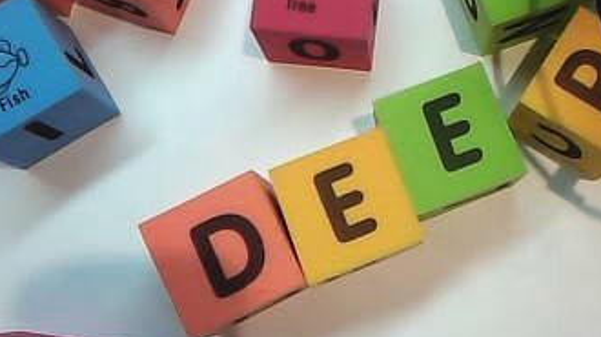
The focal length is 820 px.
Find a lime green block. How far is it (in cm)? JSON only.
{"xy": [452, 141], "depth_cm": 33.9}
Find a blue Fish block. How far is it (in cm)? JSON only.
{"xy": [22, 93], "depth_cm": 34.0}
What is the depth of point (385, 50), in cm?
39.8
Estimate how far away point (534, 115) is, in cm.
34.6
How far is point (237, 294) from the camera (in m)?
0.324
